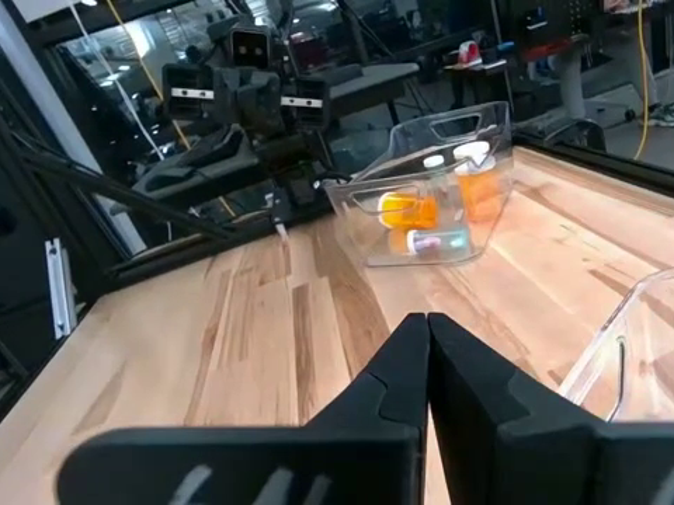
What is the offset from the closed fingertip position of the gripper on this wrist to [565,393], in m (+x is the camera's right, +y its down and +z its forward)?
(0.121, 0.071, 0.163)

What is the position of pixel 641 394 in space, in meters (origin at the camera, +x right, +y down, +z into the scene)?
(0.180, 0.085, 0.248)

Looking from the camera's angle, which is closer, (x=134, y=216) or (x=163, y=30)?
(x=134, y=216)

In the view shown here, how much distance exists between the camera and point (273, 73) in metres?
0.528

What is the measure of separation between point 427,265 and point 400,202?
0.329 ft

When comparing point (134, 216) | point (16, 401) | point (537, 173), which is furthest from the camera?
point (134, 216)

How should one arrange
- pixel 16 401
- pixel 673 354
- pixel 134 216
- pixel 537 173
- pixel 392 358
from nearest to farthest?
pixel 392 358 → pixel 673 354 → pixel 16 401 → pixel 537 173 → pixel 134 216

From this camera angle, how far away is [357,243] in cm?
59.4

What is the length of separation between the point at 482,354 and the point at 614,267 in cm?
35.4

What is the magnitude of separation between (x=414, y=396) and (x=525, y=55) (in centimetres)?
248.5

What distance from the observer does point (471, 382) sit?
0.220 feet

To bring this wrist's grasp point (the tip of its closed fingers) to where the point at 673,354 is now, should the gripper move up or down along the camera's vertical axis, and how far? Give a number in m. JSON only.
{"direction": "down", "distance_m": 0.047}

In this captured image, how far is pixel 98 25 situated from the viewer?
3.337 metres

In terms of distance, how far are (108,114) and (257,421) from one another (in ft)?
12.606

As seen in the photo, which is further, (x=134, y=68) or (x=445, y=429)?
(x=134, y=68)

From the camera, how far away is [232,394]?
1.303ft

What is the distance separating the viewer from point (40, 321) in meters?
0.770

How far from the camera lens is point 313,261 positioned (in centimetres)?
59.1

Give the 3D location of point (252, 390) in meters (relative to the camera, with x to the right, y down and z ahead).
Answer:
(-0.070, 0.117, 0.393)

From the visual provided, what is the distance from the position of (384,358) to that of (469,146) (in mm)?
542

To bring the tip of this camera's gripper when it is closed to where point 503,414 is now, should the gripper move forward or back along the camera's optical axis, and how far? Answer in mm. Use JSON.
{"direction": "back", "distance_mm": 50}

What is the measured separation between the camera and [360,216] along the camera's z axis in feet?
1.982

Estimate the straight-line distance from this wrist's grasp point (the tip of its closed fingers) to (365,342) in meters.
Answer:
0.294

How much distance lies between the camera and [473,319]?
37.0cm

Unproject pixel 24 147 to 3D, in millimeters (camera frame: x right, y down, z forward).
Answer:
(-423, -143, 666)

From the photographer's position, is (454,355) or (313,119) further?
(313,119)

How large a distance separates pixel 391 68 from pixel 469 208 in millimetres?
764
